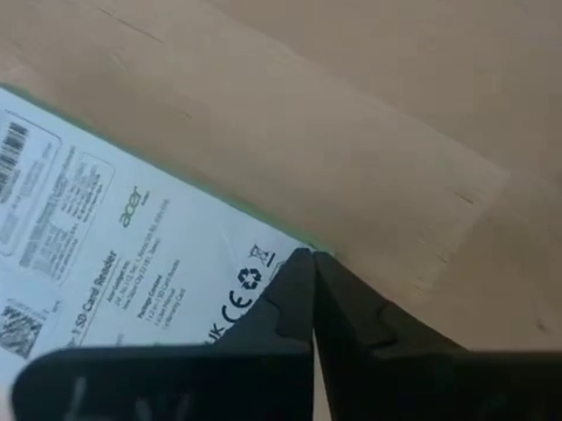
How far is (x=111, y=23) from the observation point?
0.109 metres

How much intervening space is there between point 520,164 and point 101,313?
12.0 cm

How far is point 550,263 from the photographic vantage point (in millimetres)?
98

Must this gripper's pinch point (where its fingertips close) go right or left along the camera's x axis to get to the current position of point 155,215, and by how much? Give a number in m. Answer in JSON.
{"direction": "left", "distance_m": 0.046}

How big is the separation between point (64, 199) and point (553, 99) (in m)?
0.131

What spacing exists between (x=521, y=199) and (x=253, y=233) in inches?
2.77

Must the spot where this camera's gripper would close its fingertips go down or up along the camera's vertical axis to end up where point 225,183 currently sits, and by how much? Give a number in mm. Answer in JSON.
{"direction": "up", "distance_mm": 26}

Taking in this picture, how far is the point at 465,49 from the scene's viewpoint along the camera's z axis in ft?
0.312

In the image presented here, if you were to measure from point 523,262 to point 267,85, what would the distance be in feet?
0.270

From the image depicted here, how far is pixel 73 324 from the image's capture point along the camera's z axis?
0.361ft

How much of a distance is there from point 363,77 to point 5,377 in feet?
0.436

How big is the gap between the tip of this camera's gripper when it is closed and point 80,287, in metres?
0.069

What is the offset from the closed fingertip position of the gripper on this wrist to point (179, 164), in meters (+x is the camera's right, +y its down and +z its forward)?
(-0.041, -0.032, 0.001)

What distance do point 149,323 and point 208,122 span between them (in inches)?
2.33

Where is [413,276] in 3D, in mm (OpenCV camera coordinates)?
(36, 18, 104)

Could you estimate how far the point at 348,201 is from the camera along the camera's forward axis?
0.104 metres

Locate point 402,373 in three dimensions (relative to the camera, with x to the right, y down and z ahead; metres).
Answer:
(0.016, 0.021, 0.049)

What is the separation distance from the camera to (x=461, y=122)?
9.7 cm

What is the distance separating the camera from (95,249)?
108mm

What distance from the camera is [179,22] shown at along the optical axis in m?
0.106

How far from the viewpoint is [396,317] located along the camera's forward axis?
69mm

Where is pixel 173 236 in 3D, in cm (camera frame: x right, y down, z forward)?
(-3.0, 0.7, 10.6)
